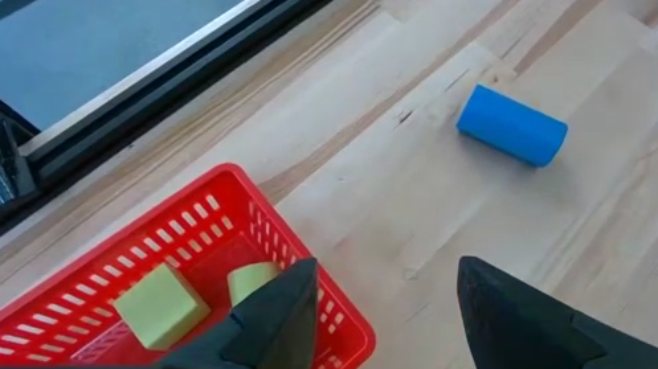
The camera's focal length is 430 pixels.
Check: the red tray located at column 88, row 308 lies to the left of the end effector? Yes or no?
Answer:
yes
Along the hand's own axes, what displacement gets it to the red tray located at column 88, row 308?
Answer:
0.143 m left, then 0.066 m down, then 0.085 m forward
